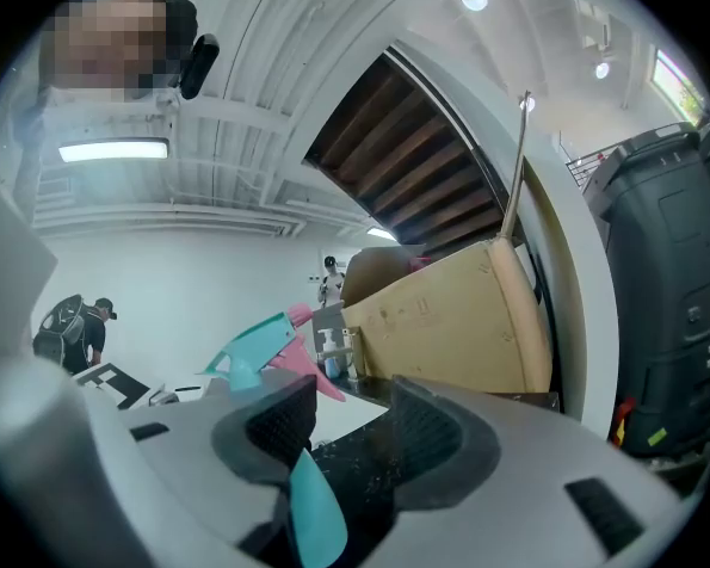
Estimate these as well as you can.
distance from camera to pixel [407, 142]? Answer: Its depth is about 137.0 cm.
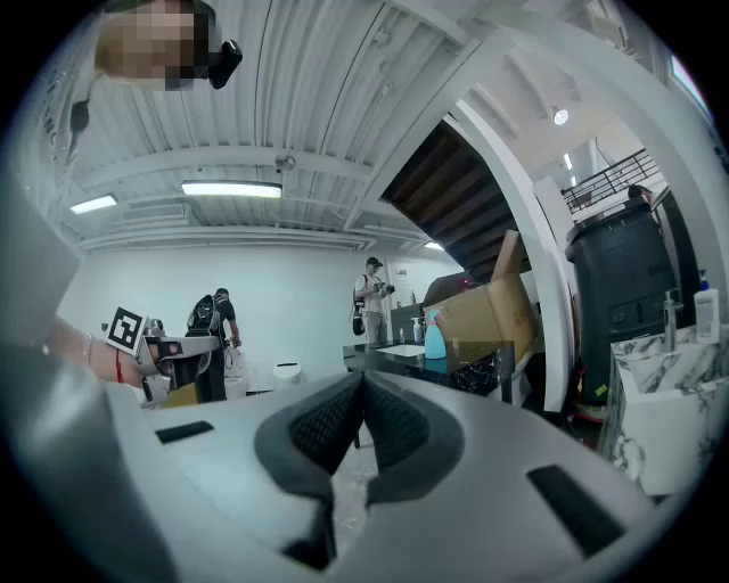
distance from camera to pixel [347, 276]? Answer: Its depth is about 319.7 cm.
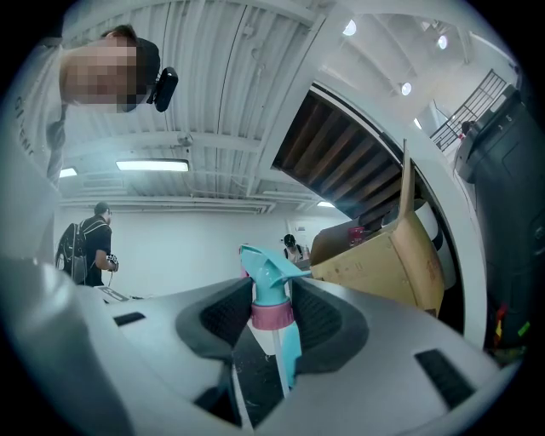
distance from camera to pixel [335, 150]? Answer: Its depth is about 153.5 cm.
